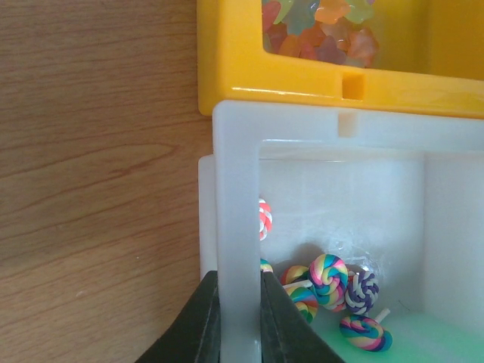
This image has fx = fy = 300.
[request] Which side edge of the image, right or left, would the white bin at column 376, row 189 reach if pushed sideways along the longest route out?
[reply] left
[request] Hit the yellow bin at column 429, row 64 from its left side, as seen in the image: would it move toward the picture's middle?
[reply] no
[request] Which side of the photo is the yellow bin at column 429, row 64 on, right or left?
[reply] right
